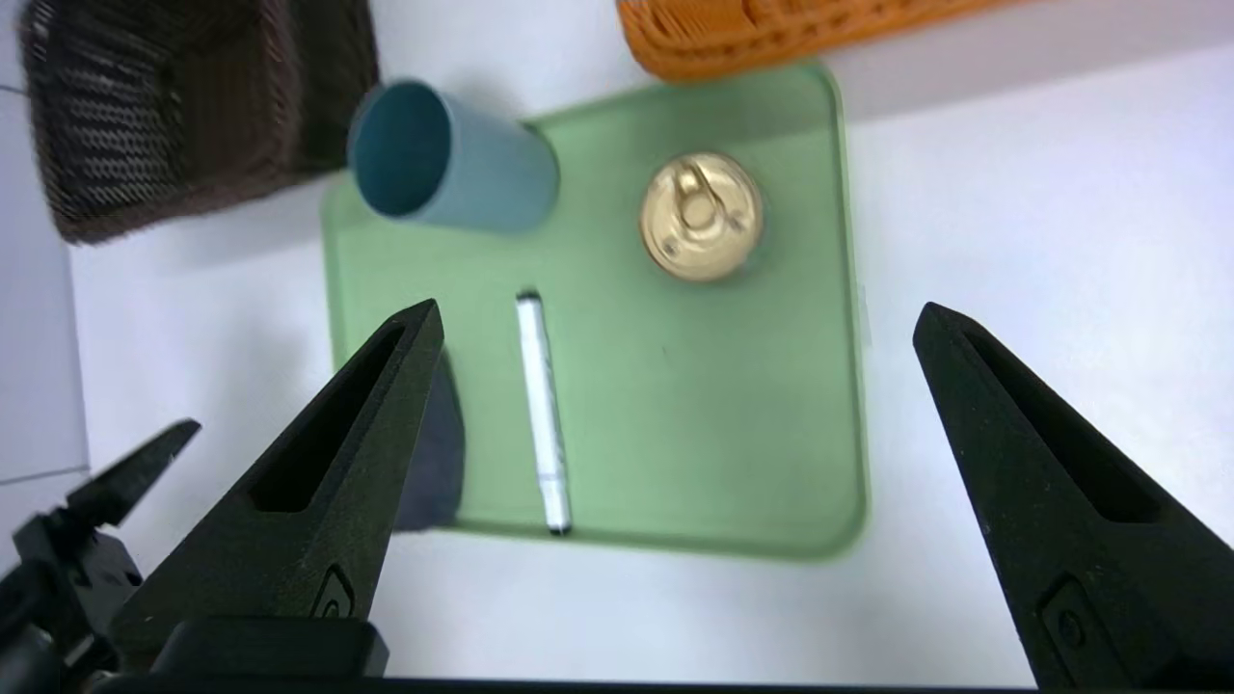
Along its longest axis, how long is the blue-gray cup near 421,146, in cm? Number only. 12.1
Would a 12 cm slot accommodate the can near 700,223 widthwise? Yes or no? yes
I'm curious how wide the blue-gray cup near 421,146 is. Answer in cm. Number only. 6.2
Give me the depth of the dark brown basket near 199,93. Answer in cm. Number only. 54.4
